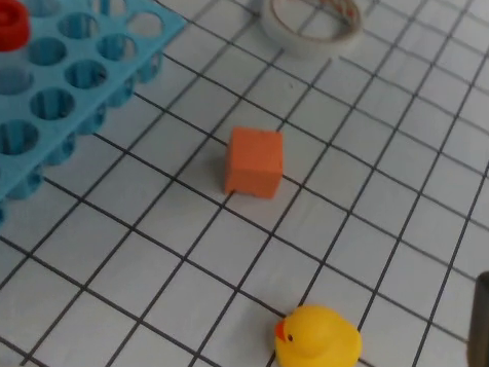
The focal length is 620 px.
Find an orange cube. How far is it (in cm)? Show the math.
Position in the image: (254, 163)
Edges: (250, 194), (259, 129)
Size in the image = √((259 − 250)² + (194 − 129)²) = 66 px
Actual size ≈ 4.6 cm
Distance = focal length × actual size ÷ size in the image = 620 × 4.6 ÷ 66 = 43.2 cm
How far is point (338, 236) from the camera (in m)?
0.437
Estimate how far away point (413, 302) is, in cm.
41.6
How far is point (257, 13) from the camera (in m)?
0.574
